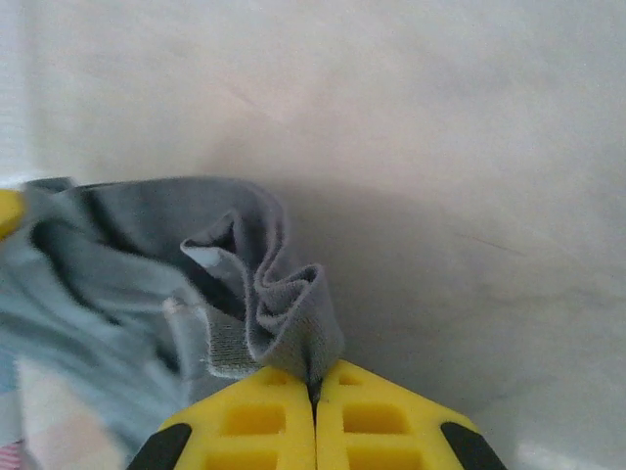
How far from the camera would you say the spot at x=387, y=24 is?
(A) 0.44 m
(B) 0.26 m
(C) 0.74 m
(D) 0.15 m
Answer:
(D)
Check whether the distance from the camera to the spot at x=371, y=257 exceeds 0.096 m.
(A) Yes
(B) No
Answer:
(A)
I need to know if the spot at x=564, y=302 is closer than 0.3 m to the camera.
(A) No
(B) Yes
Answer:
(B)
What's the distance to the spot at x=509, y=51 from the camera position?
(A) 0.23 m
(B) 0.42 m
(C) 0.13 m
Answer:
(C)
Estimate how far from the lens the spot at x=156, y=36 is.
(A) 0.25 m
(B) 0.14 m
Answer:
(A)
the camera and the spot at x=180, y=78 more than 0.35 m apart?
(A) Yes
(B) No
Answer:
(B)
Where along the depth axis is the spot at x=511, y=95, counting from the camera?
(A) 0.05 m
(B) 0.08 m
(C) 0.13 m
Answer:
(C)
